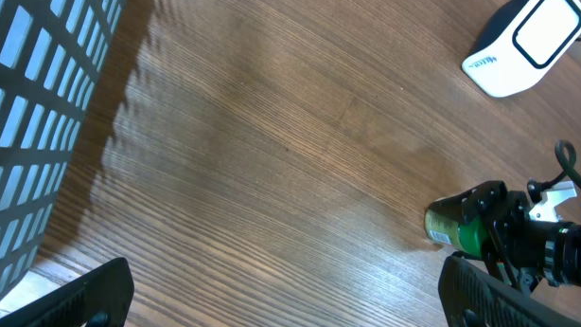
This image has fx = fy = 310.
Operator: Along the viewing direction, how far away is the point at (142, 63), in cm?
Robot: 32.2
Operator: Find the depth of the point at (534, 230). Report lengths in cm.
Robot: 30.2
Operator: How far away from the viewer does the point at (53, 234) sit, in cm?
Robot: 29.6
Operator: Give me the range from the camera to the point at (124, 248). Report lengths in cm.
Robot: 31.5
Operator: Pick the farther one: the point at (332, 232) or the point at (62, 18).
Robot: point at (332, 232)
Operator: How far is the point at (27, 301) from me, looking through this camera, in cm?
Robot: 28.9
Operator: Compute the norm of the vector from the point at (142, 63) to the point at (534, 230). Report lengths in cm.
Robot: 43.4
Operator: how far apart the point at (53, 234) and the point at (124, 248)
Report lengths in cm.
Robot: 6.6
